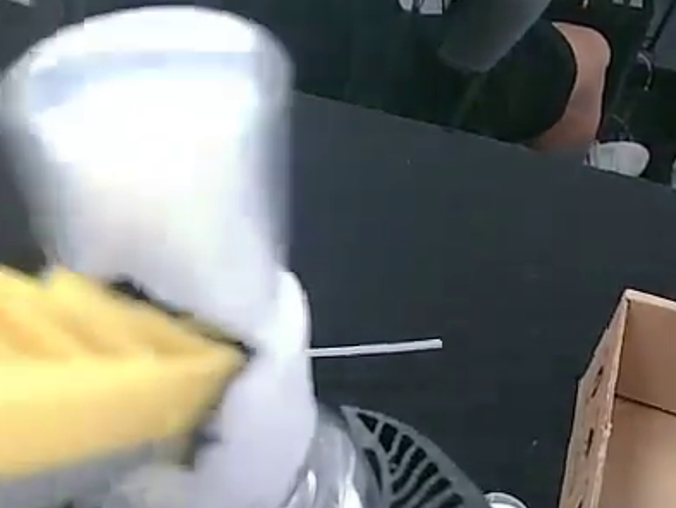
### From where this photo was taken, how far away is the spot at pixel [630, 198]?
Estimated at 418 mm.

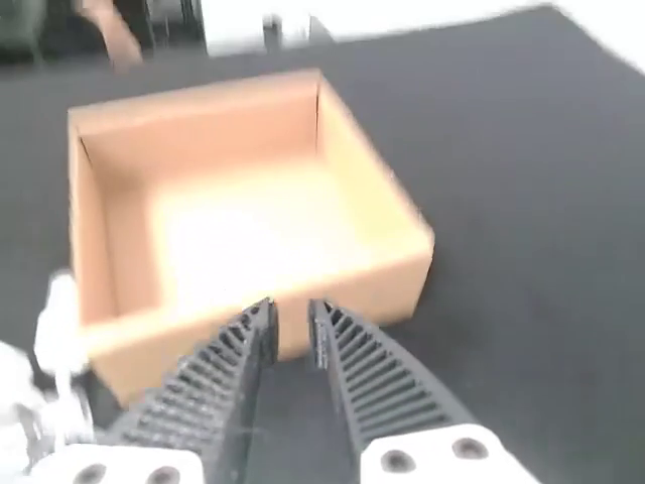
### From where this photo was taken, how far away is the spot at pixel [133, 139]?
Estimated at 275 mm.

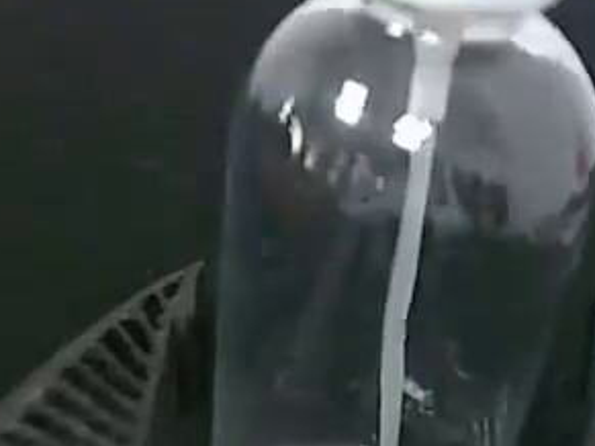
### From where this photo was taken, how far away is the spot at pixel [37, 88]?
Estimated at 245 mm.

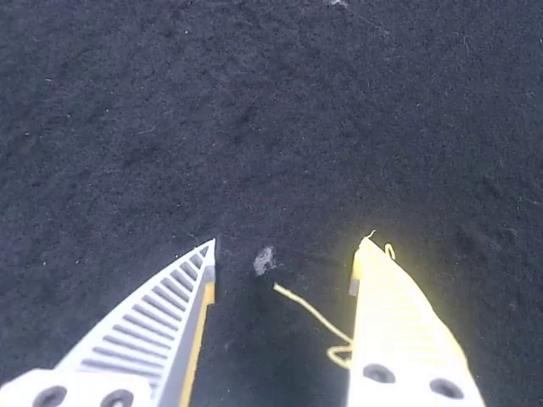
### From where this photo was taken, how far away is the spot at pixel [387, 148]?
Estimated at 204 mm.

